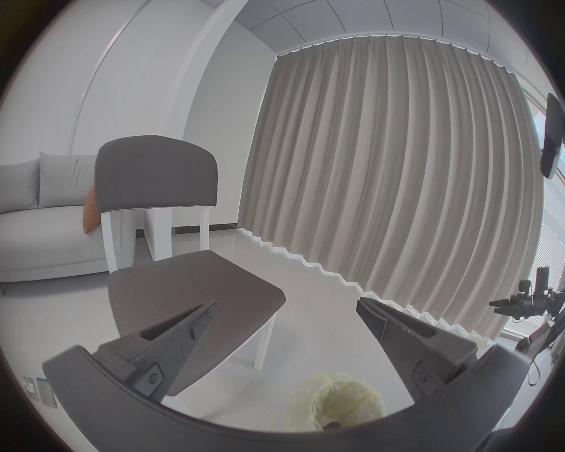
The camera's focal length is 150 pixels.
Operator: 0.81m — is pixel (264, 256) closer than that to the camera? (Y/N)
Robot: N
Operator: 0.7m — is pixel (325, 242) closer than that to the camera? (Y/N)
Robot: N
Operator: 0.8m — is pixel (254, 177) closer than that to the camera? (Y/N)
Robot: N
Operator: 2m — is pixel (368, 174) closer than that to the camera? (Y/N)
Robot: Y
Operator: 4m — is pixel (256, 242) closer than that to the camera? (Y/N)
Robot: Y
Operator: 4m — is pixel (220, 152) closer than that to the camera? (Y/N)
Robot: Y
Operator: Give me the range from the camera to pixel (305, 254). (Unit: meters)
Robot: From where the picture was taken, pixel (305, 254) is about 1.71m away.
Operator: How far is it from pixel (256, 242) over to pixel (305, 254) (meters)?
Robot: The distance of pixel (256, 242) from pixel (305, 254) is about 0.71m.
